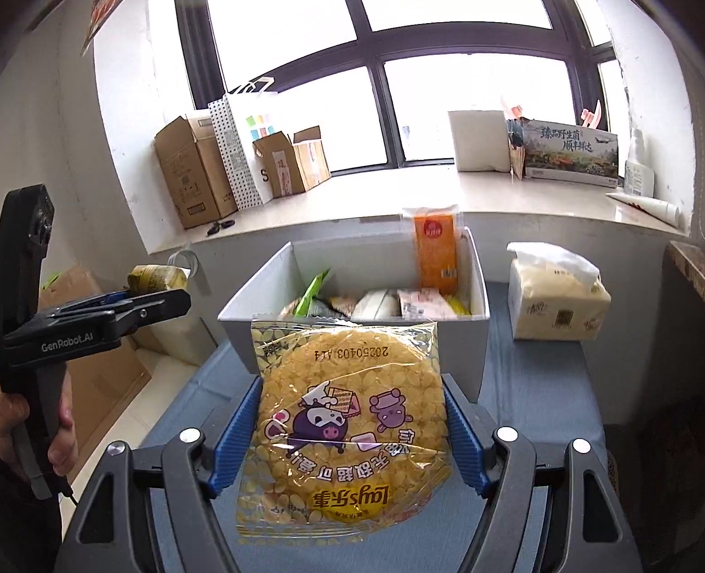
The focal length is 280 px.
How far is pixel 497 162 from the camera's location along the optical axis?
639mm

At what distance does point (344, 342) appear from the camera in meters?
0.110

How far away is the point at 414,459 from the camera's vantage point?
82 millimetres

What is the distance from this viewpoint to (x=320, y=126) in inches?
36.05

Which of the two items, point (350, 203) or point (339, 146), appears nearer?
point (350, 203)

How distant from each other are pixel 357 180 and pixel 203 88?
894 millimetres

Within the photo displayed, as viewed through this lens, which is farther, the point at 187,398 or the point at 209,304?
the point at 209,304

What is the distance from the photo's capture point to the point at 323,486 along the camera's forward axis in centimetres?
7.7

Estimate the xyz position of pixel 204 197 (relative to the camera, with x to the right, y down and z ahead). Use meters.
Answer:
(-0.485, -0.302, 0.800)

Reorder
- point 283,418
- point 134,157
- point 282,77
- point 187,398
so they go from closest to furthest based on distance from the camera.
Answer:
1. point 283,418
2. point 187,398
3. point 134,157
4. point 282,77

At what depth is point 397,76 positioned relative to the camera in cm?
75.9

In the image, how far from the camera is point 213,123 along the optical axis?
0.705 metres

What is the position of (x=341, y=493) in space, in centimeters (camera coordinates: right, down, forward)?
(-0.3, 7.0, 7.6)

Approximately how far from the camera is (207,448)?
0.060 meters

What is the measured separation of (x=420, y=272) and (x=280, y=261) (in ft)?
0.718

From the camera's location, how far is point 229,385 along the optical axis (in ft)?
1.195

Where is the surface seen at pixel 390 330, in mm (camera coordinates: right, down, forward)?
(16, 19, 118)

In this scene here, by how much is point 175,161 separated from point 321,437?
1.017 m

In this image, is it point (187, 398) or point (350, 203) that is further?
point (350, 203)

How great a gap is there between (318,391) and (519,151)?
703 millimetres

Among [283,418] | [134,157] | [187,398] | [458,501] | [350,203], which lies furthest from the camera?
[134,157]

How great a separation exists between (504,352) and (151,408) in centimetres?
96.0

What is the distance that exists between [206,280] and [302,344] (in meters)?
0.730
